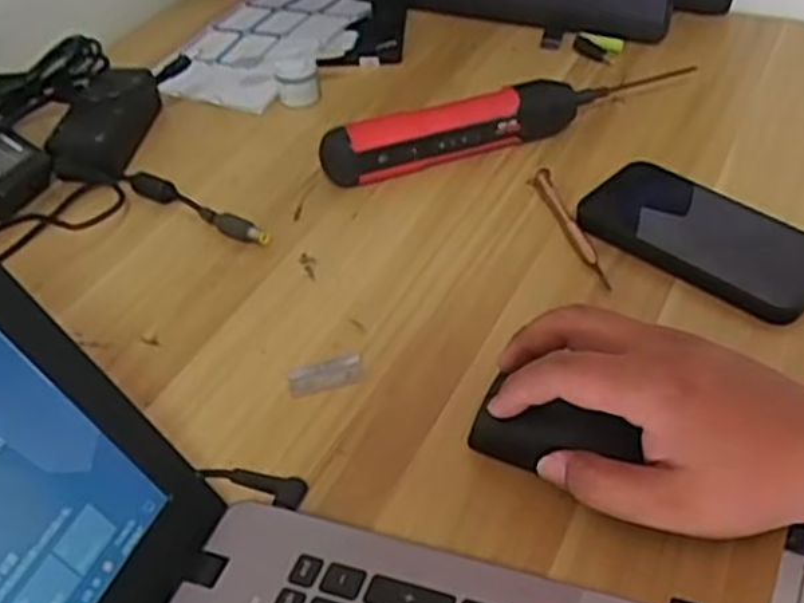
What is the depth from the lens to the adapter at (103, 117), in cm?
60.2
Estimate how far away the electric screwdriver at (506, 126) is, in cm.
58.8
